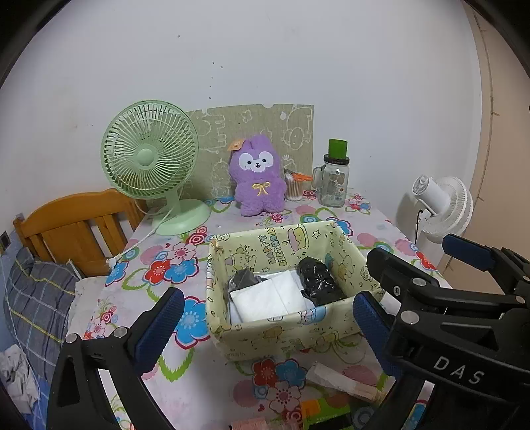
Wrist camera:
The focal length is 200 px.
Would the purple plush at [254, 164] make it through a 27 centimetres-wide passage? Yes
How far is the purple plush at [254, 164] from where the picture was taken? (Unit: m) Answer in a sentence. From the lens, the purple plush at [254, 164] is about 0.501 metres away.
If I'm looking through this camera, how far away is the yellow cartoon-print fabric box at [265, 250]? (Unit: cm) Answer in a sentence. The camera is separated from the yellow cartoon-print fabric box at [265, 250] by 30.8 centimetres.
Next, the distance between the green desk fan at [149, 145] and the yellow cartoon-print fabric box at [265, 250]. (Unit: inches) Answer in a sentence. The segment joining the green desk fan at [149, 145] and the yellow cartoon-print fabric box at [265, 250] has a length of 11.4 inches.
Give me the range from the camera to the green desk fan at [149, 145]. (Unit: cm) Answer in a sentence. From where the picture was taken, the green desk fan at [149, 145] is about 31.3 centimetres away.
